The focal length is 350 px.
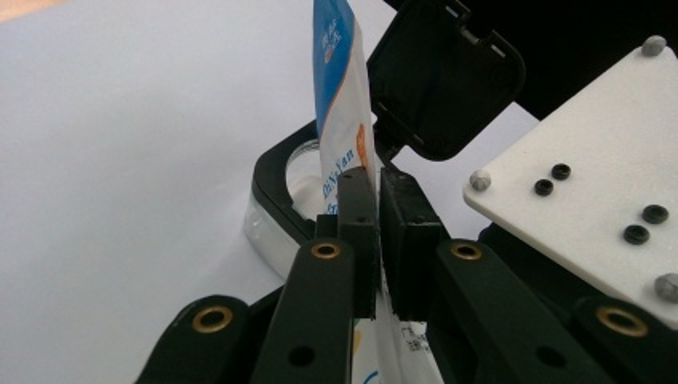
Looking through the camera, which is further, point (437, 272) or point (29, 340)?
point (29, 340)

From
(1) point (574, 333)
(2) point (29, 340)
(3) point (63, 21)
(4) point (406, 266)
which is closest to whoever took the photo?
(1) point (574, 333)

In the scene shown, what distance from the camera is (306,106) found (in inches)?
12.41

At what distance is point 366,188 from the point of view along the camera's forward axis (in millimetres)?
98

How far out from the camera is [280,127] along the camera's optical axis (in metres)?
0.30

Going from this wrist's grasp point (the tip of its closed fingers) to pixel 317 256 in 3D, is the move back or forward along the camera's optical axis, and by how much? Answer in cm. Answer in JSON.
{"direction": "back", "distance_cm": 4.0}

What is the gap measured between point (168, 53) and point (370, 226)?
0.959ft

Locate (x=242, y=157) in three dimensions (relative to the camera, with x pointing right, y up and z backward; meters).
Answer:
(-0.076, 0.027, -0.271)

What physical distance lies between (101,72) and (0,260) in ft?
0.49

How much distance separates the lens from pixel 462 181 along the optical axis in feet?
1.09

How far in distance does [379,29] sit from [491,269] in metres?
0.39

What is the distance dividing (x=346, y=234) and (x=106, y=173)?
0.727 feet

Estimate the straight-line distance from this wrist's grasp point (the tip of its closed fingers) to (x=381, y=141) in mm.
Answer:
110

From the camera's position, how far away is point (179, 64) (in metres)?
0.29

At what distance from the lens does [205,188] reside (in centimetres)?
25.1

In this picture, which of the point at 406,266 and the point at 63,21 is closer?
the point at 406,266

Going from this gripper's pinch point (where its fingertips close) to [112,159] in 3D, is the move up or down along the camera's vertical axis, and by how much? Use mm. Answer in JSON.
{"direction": "up", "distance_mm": 25}

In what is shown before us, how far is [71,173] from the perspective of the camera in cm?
22.7

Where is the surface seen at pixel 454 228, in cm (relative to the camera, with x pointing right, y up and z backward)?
(10.1, -3.1, -30.3)

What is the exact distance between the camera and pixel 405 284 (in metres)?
0.08

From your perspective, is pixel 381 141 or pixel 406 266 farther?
pixel 381 141

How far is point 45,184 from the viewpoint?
0.720ft

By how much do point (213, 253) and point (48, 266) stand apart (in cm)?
9.0

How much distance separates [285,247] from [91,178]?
143 mm

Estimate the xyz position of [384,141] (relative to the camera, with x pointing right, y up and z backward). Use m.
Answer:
(0.028, 0.031, -0.215)

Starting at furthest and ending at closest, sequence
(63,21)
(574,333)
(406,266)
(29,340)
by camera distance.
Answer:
(63,21) → (29,340) → (406,266) → (574,333)

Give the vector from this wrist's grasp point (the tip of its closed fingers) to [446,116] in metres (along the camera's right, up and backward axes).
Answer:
(0.049, 0.043, -0.077)
